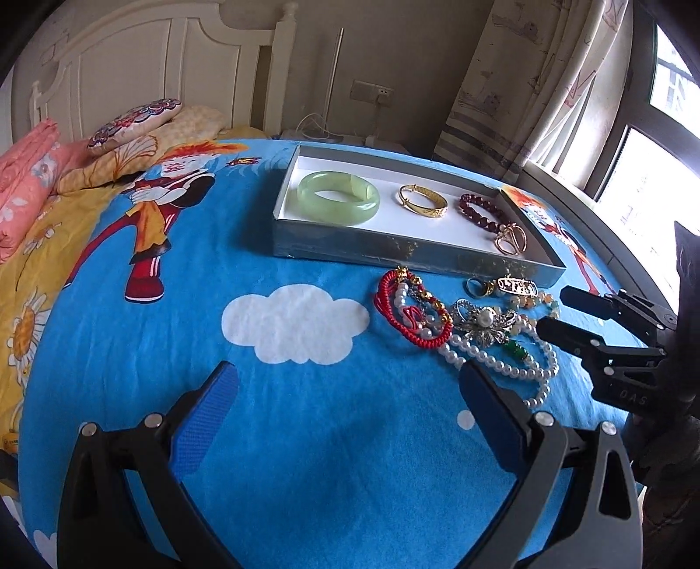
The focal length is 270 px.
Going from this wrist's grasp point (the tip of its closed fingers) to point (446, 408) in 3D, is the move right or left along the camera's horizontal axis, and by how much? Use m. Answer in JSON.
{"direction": "right", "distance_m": 0.055}

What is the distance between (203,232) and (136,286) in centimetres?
7.4

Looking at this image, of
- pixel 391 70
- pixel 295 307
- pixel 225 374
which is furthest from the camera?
pixel 391 70

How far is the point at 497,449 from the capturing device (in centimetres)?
6.9

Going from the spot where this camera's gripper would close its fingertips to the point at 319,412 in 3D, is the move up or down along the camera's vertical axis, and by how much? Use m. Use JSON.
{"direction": "down", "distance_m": 0.027}

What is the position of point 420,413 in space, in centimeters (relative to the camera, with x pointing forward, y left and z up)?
(13.1, -3.9, -6.8)

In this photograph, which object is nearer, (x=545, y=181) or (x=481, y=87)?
(x=545, y=181)

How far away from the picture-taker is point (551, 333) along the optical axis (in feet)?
0.482

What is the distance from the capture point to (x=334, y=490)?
9.7 centimetres

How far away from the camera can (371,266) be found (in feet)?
0.665

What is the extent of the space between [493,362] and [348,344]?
0.319 feet

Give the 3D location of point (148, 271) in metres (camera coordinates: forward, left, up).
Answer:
(0.158, 0.147, 0.012)

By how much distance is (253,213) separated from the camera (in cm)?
22.4

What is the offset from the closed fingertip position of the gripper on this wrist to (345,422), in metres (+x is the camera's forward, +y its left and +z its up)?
(-0.009, 0.002, -0.032)

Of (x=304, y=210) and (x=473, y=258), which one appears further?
(x=304, y=210)

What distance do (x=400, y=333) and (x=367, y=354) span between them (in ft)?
0.092

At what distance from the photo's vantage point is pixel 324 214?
220 millimetres

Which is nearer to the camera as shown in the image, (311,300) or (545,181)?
(311,300)

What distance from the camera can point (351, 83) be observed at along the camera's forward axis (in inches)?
33.29

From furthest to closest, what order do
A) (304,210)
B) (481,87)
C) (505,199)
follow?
(481,87), (505,199), (304,210)

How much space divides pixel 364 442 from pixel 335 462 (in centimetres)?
1.8

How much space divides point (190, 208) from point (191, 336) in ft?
0.469

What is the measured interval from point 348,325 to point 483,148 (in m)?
0.899

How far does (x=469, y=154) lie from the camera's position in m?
0.776

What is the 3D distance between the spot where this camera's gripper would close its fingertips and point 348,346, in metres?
0.022

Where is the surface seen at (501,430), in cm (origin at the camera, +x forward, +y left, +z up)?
(7.0, -5.1, -4.7)

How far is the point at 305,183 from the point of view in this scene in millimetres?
233
